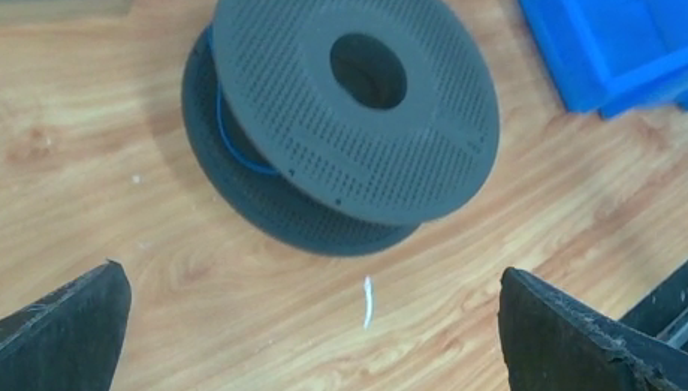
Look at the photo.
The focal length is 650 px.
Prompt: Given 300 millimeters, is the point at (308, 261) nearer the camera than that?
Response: no

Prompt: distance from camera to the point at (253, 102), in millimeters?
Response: 345 millimeters

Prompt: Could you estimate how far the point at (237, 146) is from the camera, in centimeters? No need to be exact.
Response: 38 centimeters

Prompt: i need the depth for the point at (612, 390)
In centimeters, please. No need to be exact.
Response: 9 centimeters

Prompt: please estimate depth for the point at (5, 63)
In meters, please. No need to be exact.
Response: 0.35 meters

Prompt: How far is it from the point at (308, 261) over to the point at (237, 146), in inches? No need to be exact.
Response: 3 inches

